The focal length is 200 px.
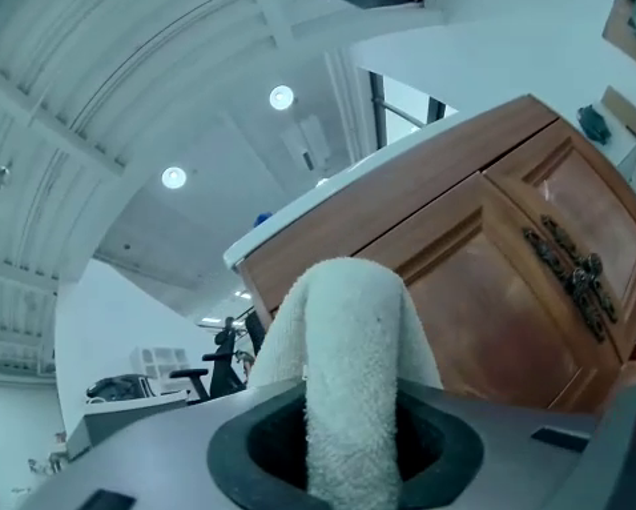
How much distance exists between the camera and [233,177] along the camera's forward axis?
18.100ft

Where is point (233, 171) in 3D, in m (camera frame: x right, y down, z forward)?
(-2.385, -2.382, 5.388)

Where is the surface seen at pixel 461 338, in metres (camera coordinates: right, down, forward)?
(0.123, 0.070, 0.138)

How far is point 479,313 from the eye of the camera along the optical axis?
0.139 m

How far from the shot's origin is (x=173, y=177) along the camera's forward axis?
162.98 inches

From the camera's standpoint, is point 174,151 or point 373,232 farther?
point 174,151

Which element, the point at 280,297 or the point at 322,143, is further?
the point at 322,143

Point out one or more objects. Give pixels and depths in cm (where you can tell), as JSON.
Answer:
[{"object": "cabinet doors", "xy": [499, 286], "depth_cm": 14.0}, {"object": "cloth", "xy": [347, 328]}]

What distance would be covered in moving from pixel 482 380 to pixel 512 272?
0.105 metres

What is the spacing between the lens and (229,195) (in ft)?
19.119

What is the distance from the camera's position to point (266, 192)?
21.124 feet

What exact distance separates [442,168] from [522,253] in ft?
0.404

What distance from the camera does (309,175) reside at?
672.9 cm

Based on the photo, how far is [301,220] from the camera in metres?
0.219

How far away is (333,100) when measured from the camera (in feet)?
15.901

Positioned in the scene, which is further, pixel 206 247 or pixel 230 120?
pixel 206 247

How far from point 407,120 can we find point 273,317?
215.58 inches

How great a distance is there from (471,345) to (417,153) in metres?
0.215
